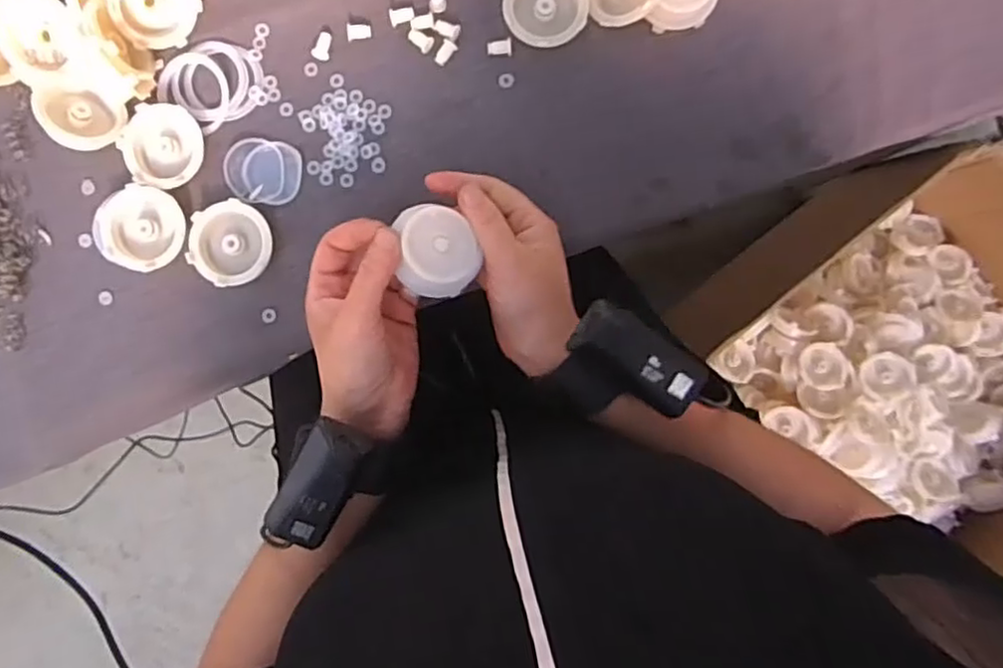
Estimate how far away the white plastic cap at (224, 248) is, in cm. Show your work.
Edges: (230, 198), (230, 287)
True span ≈ 5.9 cm
Span in the image = 287 - 198 = 89 px
Focal length ≈ 660 px
Distance = focal length * true span / span in the image = 660 * 5.9 / 89 = 43.8 cm
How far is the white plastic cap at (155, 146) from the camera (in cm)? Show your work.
Edges: (116, 146), (205, 146)
True span ≈ 5.9 cm
Span in the image = 205 - 116 = 89 px
Distance = focal length * true span / span in the image = 660 * 5.9 / 89 = 43.8 cm
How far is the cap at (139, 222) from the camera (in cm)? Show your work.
Edges: (91, 228), (186, 228)
True span ≈ 6.3 cm
Span in the image = 186 - 91 = 95 px
Distance = focal length * true span / span in the image = 660 * 6.3 / 95 = 43.8 cm
